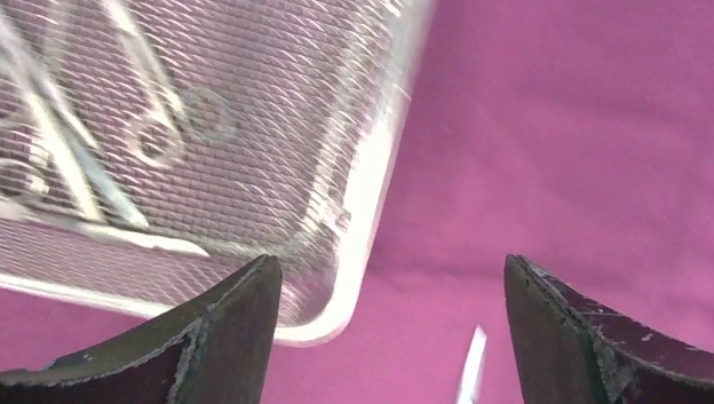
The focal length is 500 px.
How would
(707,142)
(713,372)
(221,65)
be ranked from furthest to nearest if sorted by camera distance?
(707,142), (221,65), (713,372)

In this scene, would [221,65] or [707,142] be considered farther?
[707,142]

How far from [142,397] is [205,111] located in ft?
0.76

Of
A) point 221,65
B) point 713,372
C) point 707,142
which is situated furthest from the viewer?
point 707,142

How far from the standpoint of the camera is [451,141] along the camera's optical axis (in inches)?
11.67

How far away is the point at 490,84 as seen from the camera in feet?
0.95

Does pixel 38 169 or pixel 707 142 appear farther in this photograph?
pixel 707 142

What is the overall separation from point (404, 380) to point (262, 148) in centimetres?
17.6

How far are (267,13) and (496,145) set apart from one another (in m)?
0.15

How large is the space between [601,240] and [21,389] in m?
0.33

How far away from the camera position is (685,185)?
1.017ft

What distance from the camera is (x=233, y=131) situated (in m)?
0.28

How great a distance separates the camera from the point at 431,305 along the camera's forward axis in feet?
1.04

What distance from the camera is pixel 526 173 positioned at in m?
0.30

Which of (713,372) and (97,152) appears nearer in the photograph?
(713,372)

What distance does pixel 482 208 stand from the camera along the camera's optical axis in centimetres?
30.6

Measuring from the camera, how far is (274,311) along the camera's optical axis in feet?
0.48

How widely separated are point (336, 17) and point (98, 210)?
172 mm

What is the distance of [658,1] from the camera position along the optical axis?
0.29 metres

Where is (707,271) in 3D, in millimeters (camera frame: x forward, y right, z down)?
(323, 243, 48)

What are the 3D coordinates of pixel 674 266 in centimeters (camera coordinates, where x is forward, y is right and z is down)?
(32.1, 21.7, 4.4)

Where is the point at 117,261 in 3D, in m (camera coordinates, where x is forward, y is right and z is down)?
(0.295, -0.138, 0.034)

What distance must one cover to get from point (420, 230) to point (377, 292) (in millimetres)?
48
